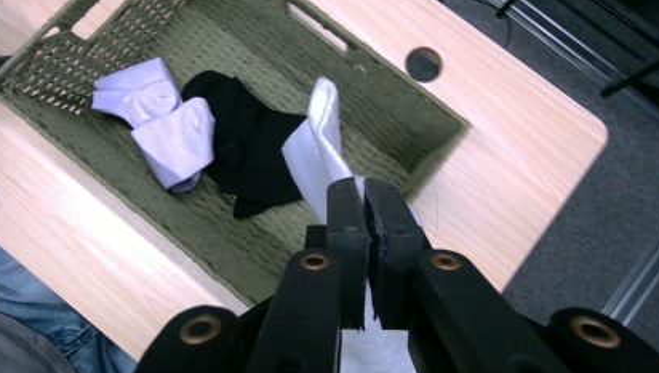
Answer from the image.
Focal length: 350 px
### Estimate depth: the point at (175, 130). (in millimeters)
405 mm

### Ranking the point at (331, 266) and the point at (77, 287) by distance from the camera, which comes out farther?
the point at (77, 287)

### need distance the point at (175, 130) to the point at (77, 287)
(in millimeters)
229 mm

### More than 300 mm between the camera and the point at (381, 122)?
yes

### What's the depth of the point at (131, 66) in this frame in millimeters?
425 mm

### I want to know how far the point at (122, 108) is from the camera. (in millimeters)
412 mm

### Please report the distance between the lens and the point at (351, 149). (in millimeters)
437 mm

